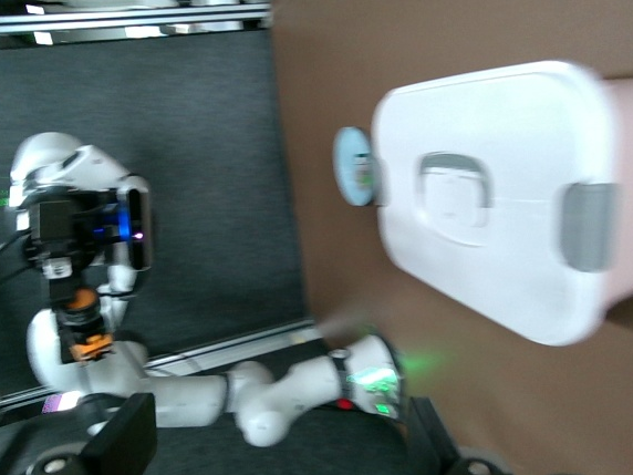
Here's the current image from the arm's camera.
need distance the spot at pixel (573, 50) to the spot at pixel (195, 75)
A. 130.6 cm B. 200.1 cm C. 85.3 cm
A
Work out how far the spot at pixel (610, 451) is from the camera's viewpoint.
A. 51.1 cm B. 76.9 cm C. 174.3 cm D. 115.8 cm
A
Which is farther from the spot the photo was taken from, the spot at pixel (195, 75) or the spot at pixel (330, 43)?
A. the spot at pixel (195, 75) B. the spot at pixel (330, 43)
A
